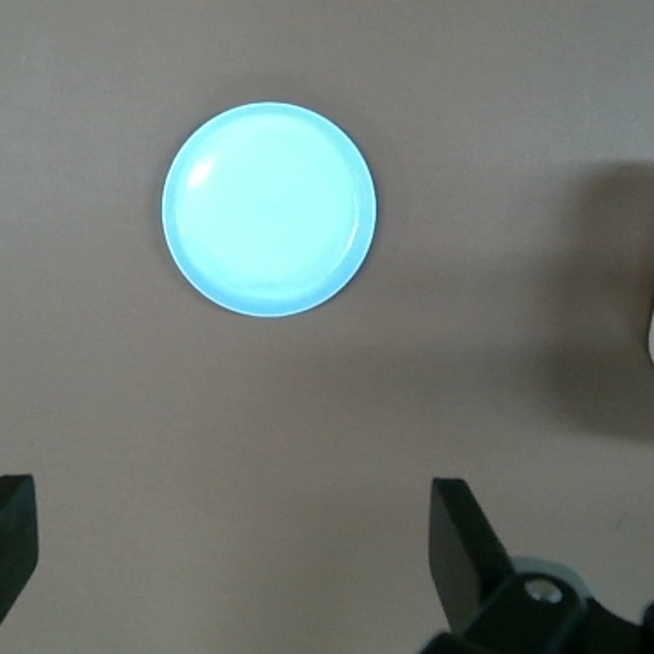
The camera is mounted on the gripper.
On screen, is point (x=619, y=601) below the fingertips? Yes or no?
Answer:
Yes.
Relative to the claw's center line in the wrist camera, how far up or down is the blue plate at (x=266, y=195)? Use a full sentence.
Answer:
For the arm to point straight at the blue plate at (x=266, y=195), its up/down shift in the gripper's own frame is 8.3 cm up.
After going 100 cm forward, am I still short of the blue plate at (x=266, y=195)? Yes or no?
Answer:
No
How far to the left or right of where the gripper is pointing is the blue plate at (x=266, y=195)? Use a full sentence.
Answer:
The lateral offset of the blue plate at (x=266, y=195) from the gripper fingertips is 0.2 cm right.
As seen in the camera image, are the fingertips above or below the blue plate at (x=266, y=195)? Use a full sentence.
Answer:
The fingertips appear below the blue plate at (x=266, y=195) in the camera image.
